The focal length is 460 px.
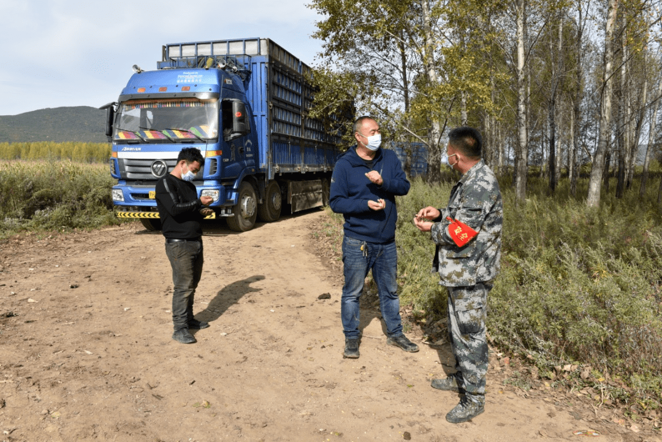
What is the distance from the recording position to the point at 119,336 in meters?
4.74

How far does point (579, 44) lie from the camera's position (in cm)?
1563

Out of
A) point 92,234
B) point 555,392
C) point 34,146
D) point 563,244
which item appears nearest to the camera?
point 555,392

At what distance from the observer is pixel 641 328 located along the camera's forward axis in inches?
142

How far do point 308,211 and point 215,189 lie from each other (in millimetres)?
6930

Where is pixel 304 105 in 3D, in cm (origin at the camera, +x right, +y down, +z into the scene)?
(-82, -366, 1441)

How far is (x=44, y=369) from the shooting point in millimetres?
3869

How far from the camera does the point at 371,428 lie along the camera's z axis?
314cm

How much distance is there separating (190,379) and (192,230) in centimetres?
148

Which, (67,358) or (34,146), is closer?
(67,358)

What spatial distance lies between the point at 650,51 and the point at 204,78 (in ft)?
31.4

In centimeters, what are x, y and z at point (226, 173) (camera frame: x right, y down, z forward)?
(-226, -103, 985)

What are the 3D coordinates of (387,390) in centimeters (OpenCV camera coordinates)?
(45, 137, 369)

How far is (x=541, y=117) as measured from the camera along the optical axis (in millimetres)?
31688

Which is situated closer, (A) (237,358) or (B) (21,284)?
(A) (237,358)

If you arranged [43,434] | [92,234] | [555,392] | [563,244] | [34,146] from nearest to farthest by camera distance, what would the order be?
[43,434] → [555,392] → [563,244] → [92,234] → [34,146]

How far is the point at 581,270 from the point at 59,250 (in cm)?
900

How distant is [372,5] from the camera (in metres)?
16.8

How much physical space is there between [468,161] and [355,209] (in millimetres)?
1125

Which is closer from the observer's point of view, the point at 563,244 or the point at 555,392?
the point at 555,392

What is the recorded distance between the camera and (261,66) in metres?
11.3

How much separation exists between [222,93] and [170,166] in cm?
194

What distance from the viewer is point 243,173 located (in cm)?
1060
